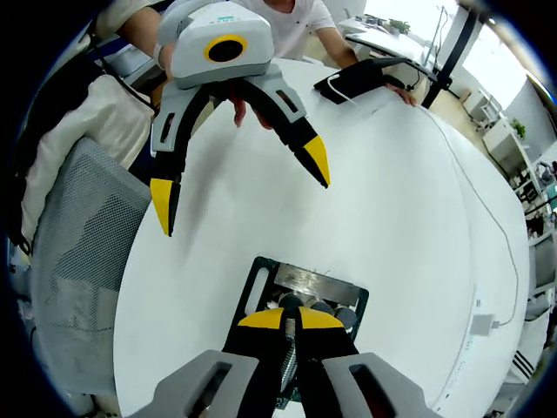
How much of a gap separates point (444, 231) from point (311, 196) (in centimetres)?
23.4

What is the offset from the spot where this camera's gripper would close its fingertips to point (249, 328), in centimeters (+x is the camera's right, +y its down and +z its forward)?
(-2.2, -1.1, -5.0)

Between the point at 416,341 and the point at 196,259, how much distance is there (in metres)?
0.315

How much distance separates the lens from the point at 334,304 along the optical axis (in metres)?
0.149

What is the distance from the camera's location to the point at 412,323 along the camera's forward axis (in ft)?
0.579

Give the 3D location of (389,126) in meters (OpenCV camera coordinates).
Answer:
(0.203, -0.184, 0.289)

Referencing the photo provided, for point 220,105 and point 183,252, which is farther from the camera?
point 220,105

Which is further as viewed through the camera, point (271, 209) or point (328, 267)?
point (271, 209)

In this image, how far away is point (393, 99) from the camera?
1.092 ft

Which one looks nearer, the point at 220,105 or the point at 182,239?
the point at 182,239

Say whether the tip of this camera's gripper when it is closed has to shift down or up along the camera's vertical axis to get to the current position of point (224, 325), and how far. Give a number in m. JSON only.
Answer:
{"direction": "down", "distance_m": 0.056}

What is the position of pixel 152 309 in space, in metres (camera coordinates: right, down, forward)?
(-0.175, 0.117, 0.173)

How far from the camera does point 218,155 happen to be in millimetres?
248

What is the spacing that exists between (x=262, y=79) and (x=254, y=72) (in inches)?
0.45

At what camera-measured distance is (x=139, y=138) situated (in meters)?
0.207

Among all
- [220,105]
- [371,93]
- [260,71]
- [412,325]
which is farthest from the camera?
[371,93]

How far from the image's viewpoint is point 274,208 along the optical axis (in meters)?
0.223

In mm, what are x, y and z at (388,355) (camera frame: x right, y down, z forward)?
(132, 175, 163)

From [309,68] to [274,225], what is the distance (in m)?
0.431

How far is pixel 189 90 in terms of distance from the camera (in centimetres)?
10.5

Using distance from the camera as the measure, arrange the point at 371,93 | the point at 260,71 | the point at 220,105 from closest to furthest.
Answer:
the point at 260,71 → the point at 220,105 → the point at 371,93

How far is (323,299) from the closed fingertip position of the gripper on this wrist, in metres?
0.037

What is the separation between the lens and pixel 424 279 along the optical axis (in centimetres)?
19.6

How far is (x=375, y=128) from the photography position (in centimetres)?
28.3

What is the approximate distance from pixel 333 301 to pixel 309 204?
121 mm

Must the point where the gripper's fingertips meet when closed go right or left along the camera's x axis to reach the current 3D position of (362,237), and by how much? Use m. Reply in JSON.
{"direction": "right", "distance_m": 0.090}

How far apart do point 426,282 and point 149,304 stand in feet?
1.244
